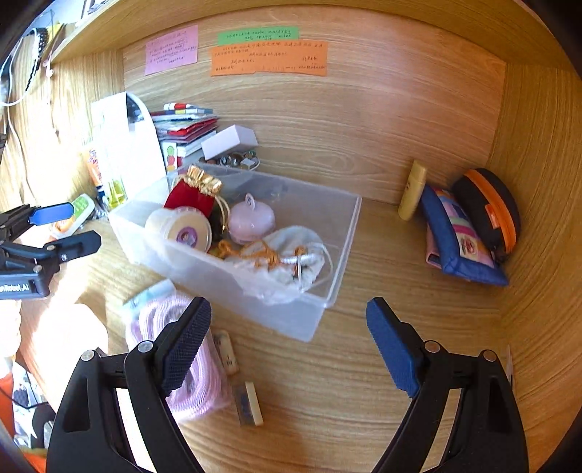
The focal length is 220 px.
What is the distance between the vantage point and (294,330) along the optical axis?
0.605 ft

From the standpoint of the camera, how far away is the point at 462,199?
26.4cm

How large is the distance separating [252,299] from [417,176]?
297mm

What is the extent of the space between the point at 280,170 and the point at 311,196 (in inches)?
6.26

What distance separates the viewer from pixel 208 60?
293 millimetres

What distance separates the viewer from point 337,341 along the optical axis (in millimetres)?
191

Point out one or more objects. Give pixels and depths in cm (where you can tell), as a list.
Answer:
- pink round case [251, 218]: 26.3 cm
- yellow tube [411, 191]: 31.4 cm
- clear plastic bin [226, 277]
- cream jar [182, 227]: 21.8 cm
- red velvet pouch [191, 198]: 25.2 cm
- pink mesh pouch [196, 365]

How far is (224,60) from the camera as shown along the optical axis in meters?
0.291

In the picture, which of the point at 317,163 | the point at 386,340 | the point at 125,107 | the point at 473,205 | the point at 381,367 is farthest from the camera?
the point at 317,163

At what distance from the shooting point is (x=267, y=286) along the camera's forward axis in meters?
0.151

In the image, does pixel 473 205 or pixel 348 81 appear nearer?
pixel 473 205

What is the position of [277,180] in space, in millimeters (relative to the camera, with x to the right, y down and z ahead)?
(-12, -78, 278)

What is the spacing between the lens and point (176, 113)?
1.056 feet

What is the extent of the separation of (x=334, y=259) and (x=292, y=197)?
0.312ft

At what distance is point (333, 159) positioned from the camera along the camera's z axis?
370 mm

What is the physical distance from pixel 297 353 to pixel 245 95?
395 mm

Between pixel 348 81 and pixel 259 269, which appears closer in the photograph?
pixel 259 269

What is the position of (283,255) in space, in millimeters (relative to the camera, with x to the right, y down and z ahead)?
(-4, 12, 194)
